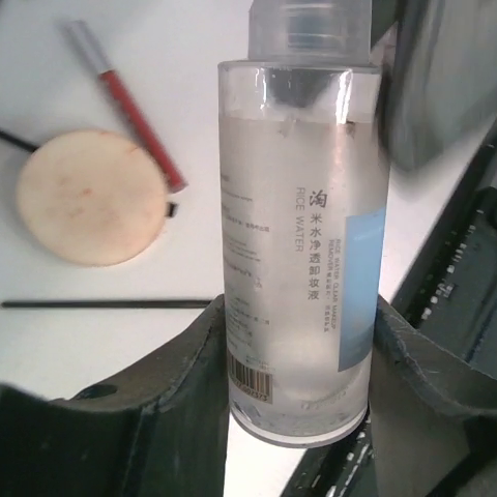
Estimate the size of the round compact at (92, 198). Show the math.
True size: about 8.6 cm
Edge pixels: (92, 130), (92, 265)
Size in pixels = 265 - 130 = 135 px
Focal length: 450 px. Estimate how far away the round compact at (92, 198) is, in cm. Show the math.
Depth = focal length * true size / size in pixels = 450 * 8.6 / 135 = 28.7 cm
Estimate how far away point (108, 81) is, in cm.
30.4
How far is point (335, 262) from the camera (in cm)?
10.0
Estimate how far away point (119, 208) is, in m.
0.290
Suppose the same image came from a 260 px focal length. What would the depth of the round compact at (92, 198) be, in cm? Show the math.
Depth = focal length * true size / size in pixels = 260 * 8.6 / 135 = 16.6 cm
